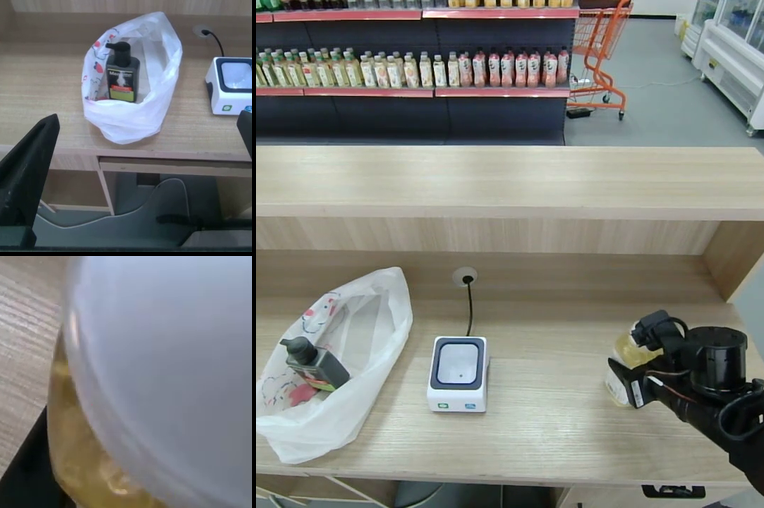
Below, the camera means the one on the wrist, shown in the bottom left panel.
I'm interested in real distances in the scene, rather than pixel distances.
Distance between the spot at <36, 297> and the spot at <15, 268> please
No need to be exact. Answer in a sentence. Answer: In the real scene, the spot at <36, 297> and the spot at <15, 268> are separated by 3 centimetres, point to point.
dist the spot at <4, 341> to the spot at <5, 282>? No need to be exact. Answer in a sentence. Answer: From the spot at <4, 341> to the spot at <5, 282> it is 4 centimetres.
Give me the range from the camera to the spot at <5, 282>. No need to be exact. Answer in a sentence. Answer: The distance from the camera to the spot at <5, 282> is 21 centimetres.
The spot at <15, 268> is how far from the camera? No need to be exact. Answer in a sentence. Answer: The distance from the camera to the spot at <15, 268> is 22 centimetres.
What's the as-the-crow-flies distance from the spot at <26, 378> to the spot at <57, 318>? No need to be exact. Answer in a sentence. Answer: The 3D distance between the spot at <26, 378> and the spot at <57, 318> comes to 5 centimetres.
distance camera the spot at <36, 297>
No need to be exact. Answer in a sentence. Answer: From the lens, the spot at <36, 297> is about 21 centimetres away.
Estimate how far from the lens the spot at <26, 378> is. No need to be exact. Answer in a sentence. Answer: The spot at <26, 378> sits 20 centimetres from the camera.
